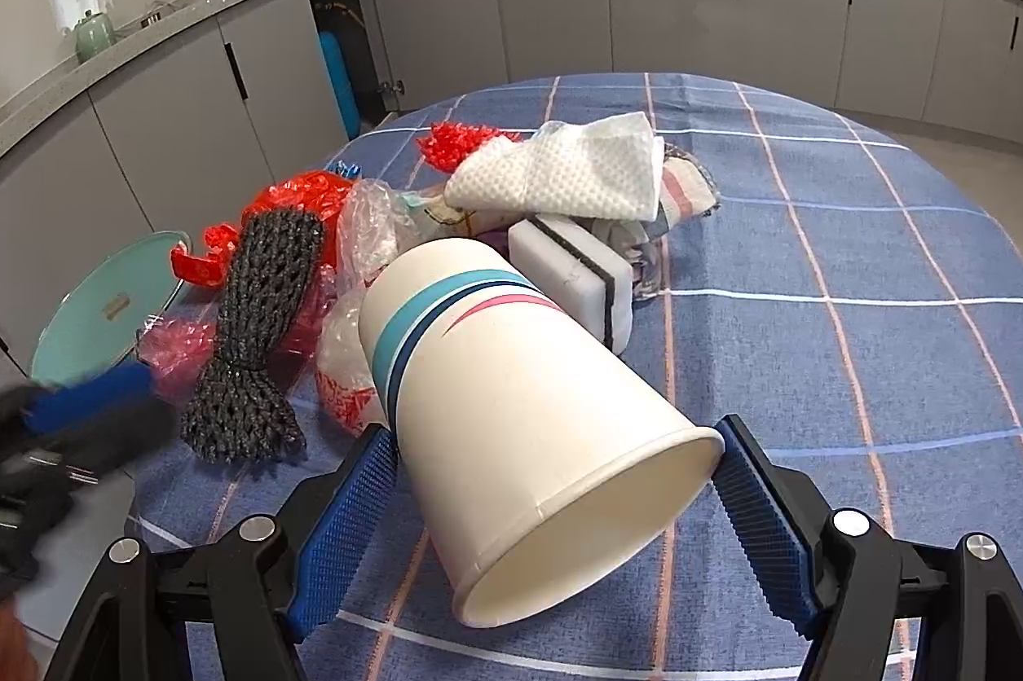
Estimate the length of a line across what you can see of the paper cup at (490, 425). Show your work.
Physical size ≈ 5.0 cm
Endpoints: (400, 457), (636, 374)
Size in pixels = √((636 - 400)² + (457 - 374)²) = 250 px
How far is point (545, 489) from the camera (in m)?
0.073
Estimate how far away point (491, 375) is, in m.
0.093
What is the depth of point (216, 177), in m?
0.924
